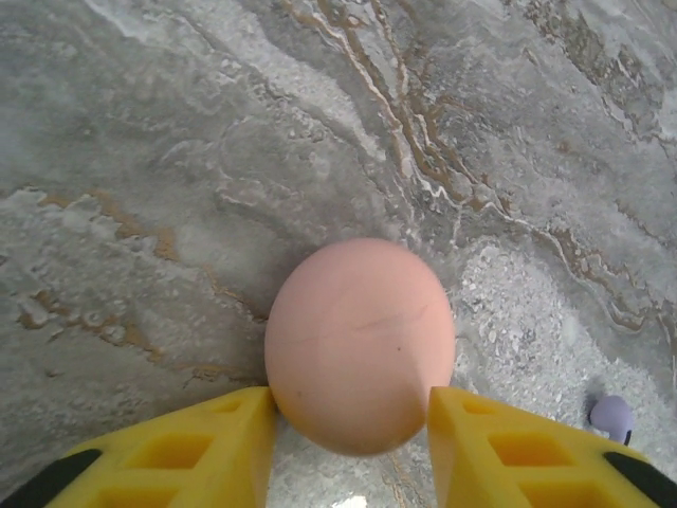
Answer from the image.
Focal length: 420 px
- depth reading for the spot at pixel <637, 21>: 215 mm.
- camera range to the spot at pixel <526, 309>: 152 mm.
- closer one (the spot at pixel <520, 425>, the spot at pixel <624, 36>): The spot at pixel <520, 425>.
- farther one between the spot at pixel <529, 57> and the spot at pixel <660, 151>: The spot at pixel <660, 151>.
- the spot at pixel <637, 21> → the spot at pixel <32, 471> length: 301 mm.
